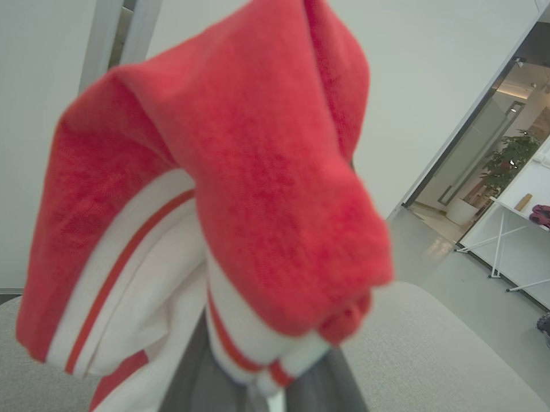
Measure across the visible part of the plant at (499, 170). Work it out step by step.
Actual size ≈ 110.5 cm
Opposite edges: (474, 206), (529, 130)
Apparent size = √((529 − 474)² + (206 − 130)²) = 94 px
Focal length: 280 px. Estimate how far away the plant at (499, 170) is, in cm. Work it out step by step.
Distance = focal length × actual size / apparent size = 280 × 110.5 / 94 = 329.1 cm
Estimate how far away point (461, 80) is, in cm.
84.7
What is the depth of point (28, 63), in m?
0.420
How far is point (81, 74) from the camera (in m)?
0.458
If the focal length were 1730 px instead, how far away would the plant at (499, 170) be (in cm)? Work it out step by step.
Distance = focal length × actual size / apparent size = 1730 × 110.5 / 94 = 2033.7 cm
